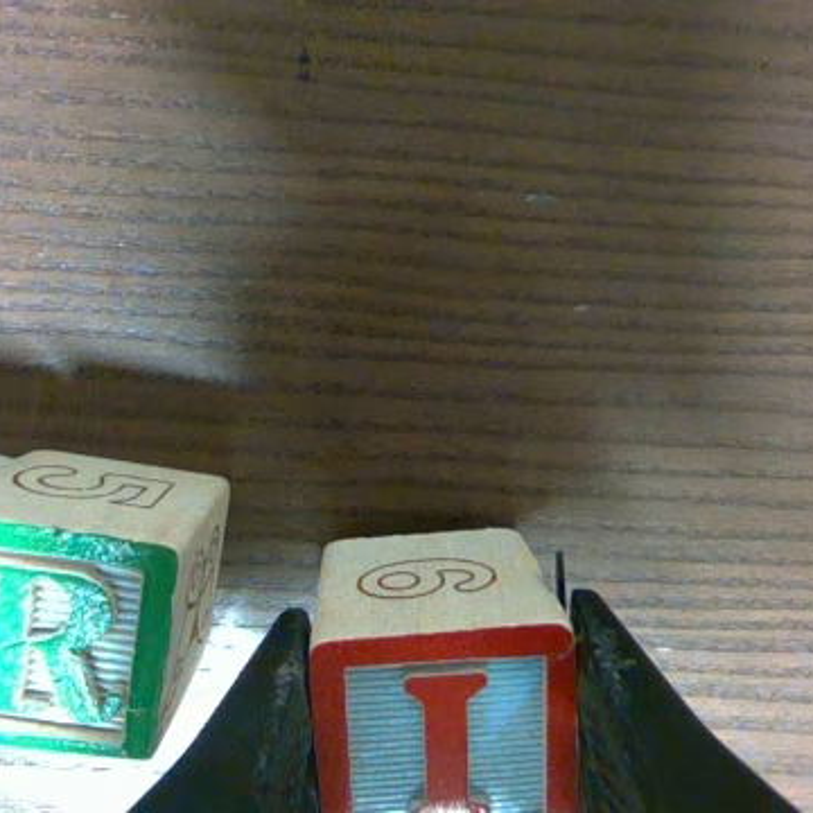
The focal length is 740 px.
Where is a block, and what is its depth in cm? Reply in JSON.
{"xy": [441, 651], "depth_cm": 7.9}
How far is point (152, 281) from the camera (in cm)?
10.7
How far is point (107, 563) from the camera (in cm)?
8.2
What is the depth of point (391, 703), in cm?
7.9
